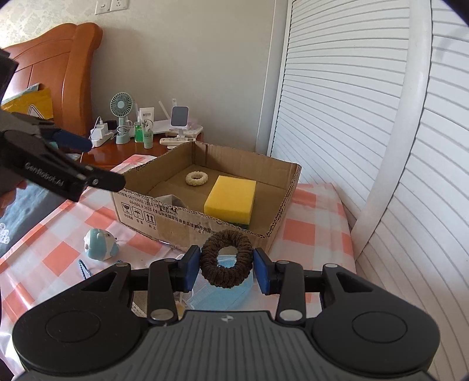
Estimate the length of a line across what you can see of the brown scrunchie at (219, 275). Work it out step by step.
Actual size ≈ 3.8 cm
Opposite edges: (226, 229), (226, 288)
Size in the image = 288 − 229 = 59 px
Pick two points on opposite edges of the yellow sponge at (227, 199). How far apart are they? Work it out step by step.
Actual size ≈ 7.1 cm
Opposite edges: (208, 196), (252, 203)
Size in the image = √((252 − 208)² + (203 − 196)²) = 45 px
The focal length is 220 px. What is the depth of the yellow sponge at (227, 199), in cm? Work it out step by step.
Distance from the camera = focal length × actual size / size in the image = 220 × 7.1 / 45 = 34.7 cm
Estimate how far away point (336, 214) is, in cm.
41.2
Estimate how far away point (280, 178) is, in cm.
45.2
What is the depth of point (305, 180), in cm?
68.5
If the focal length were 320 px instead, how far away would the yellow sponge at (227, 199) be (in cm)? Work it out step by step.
Distance from the camera = focal length × actual size / size in the image = 320 × 7.1 / 45 = 50.5 cm
